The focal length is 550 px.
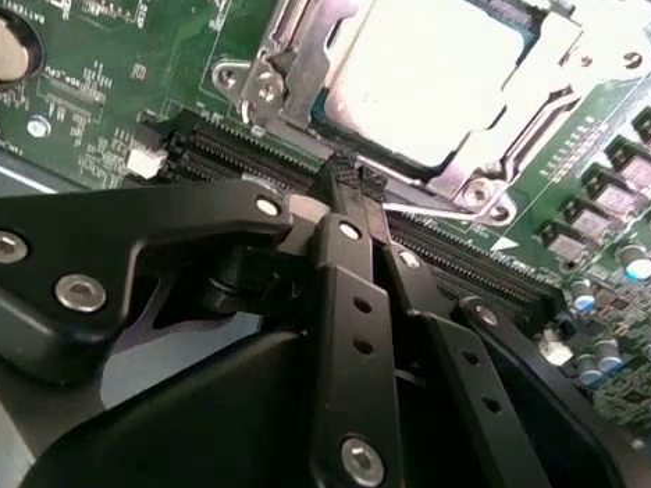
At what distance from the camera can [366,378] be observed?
77 millimetres

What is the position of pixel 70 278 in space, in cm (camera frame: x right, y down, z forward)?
(-3.4, 0.5, 7.2)

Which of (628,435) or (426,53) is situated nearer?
(426,53)

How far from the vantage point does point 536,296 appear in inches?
7.53

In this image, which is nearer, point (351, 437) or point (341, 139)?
point (351, 437)

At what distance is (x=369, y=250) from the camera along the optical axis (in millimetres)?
116

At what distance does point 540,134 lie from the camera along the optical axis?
0.155m

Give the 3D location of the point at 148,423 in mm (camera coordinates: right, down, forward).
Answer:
(-21, 21, 64)

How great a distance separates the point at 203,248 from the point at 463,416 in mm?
52

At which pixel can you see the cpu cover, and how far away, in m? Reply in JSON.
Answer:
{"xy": [274, 52], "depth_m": 0.148}

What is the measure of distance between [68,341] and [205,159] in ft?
0.378

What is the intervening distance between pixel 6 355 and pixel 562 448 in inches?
3.53

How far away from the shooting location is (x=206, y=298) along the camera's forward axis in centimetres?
10.9

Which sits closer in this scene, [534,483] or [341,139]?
[534,483]

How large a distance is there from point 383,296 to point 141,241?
0.042 meters

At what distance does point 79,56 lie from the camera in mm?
162

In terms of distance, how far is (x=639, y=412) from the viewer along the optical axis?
22.5 centimetres

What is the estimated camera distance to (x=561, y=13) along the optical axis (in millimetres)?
137
